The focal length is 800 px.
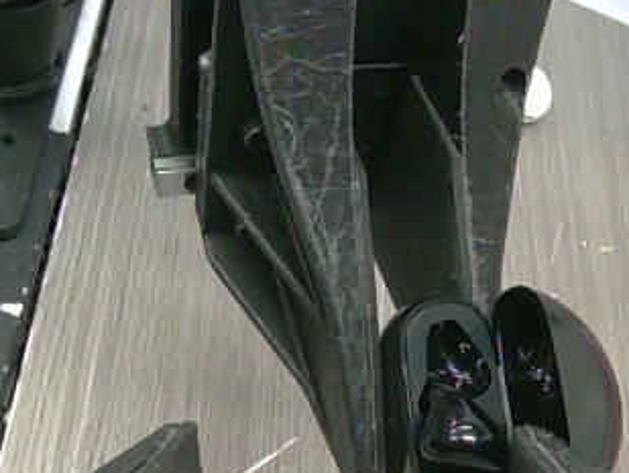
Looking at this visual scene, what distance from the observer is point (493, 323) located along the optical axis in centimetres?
15.6

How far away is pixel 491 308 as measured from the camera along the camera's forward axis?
0.166 metres

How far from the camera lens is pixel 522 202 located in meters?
0.516

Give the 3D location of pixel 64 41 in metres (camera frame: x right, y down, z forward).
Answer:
(-0.131, -0.101, 0.447)

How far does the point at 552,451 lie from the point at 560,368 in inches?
0.94

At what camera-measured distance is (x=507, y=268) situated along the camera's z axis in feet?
1.579

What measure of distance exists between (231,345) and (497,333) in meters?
0.249

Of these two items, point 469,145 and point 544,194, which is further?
point 544,194

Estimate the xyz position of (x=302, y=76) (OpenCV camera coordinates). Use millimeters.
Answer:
(-2, -29, 152)

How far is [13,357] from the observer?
0.350 meters

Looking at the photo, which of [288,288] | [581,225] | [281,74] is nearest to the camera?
[281,74]

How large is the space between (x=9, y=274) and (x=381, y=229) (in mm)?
221

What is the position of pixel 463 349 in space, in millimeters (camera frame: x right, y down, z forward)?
(29, 22, 153)

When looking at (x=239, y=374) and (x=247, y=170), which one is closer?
(x=247, y=170)

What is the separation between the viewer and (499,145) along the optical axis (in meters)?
0.170

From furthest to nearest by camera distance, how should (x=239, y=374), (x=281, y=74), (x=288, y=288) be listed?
(x=239, y=374) > (x=288, y=288) > (x=281, y=74)

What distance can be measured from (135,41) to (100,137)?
0.072 meters

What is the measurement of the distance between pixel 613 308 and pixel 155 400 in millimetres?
295

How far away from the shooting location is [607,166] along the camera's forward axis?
1.861 ft

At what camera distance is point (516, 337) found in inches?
5.93

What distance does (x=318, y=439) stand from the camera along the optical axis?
37.8 cm

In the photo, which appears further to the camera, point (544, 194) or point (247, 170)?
point (544, 194)

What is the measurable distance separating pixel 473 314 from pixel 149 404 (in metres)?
0.238
